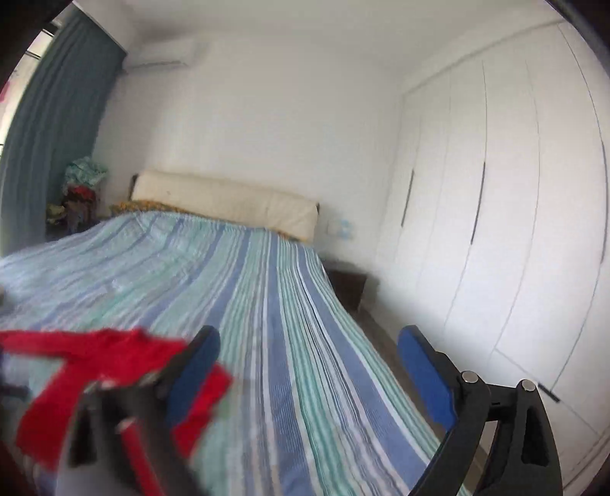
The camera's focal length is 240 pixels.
**Question:** How far back from the lens is the point at (206, 407)? Reply in plain English.
**Answer:** From the lens, the point at (206, 407) is about 34.9cm away.

**Question:** What is the Euclidean distance between the point at (124, 293) and the point at (475, 237)? Reply in plain English.
**Answer:** Measured in 3D, the distance from the point at (124, 293) to the point at (475, 237) is 159.2cm.

**Question:** Assess if the point at (475, 237) is at a larger distance from the camera than the point at (177, 214). Reply YES or NO.
**Answer:** NO

**Question:** camera to the point at (124, 293) distance pls
Reply in plain English.
**Answer:** The picture puts the point at (124, 293) at a depth of 66.1cm.

**Question:** Can you tell me which is farther away, the point at (328, 252) or the point at (276, 226)? Reply in plain English.
**Answer:** Seen from the camera, of the point at (328, 252) and the point at (276, 226) the further one is the point at (328, 252).

**Question:** What is the depth value of the point at (440, 321)? Reply in plain English.
**Answer:** Looking through the camera, the point at (440, 321) is about 112.8cm away.

**Question:** Quick check: how far is the point at (440, 321) from the point at (328, 252)? Reply in plain English.
**Answer:** The distance separating the point at (440, 321) and the point at (328, 252) is roughly 116.4cm.

**Question:** What is the true 3D distance from the point at (206, 407) to the point at (177, 214)? Reply in plain English.
**Answer:** The segment joining the point at (206, 407) and the point at (177, 214) has a length of 152.9cm.

